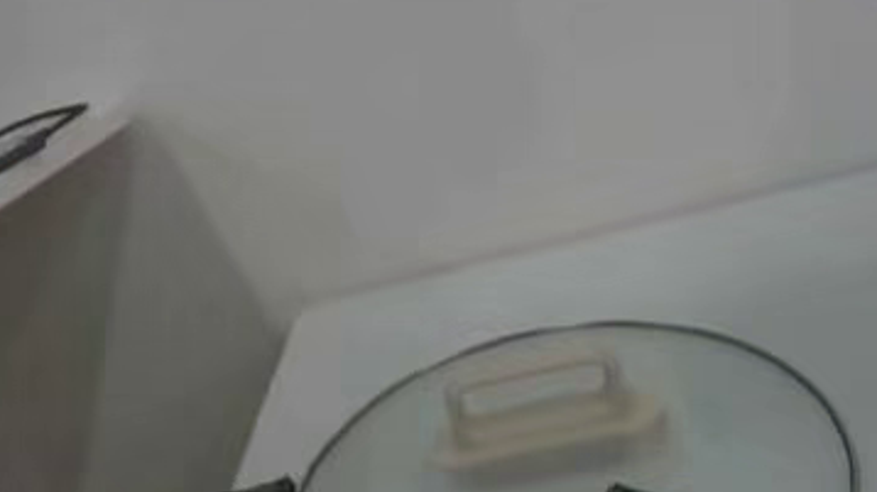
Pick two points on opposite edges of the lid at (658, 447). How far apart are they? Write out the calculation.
True span ≈ 28.4 cm
Endpoints: (324, 447), (851, 447)
Span in pixels = 851 - 324 = 527 px
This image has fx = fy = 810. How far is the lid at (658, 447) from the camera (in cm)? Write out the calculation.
Distance = focal length * true span / span in pixels = 810 * 28.4 / 527 = 43.7 cm
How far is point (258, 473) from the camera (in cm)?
49.1
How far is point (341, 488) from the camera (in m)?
0.453
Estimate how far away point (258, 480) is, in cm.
48.6
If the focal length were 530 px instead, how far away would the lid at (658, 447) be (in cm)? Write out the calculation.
Distance = focal length * true span / span in pixels = 530 * 28.4 / 527 = 28.6 cm
